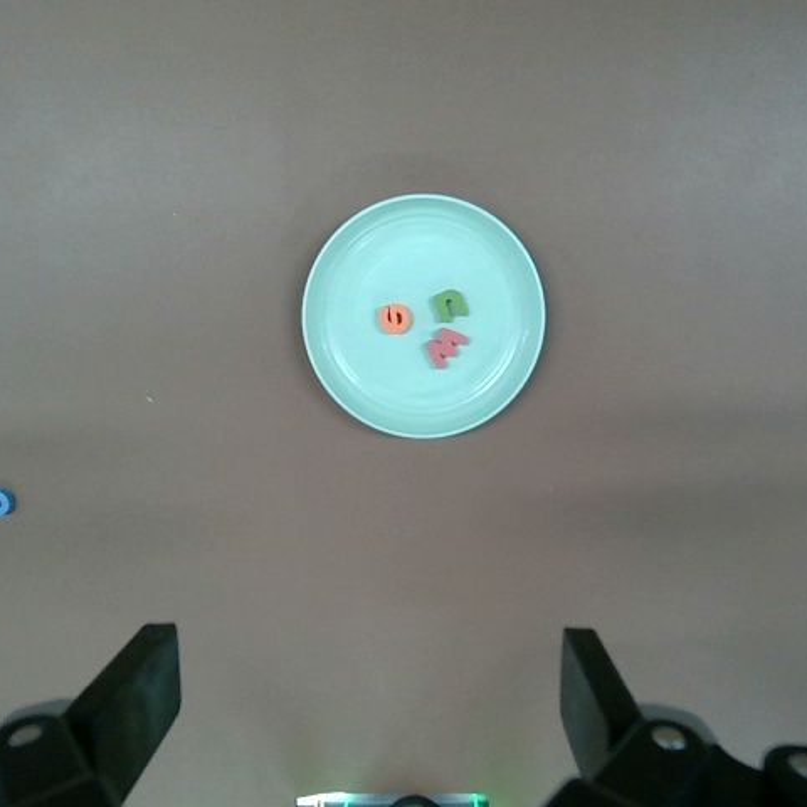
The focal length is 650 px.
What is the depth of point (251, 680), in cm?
63.4
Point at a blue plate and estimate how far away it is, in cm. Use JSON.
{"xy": [406, 251], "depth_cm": 54.1}
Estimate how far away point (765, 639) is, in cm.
61.9
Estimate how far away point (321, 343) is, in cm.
54.7
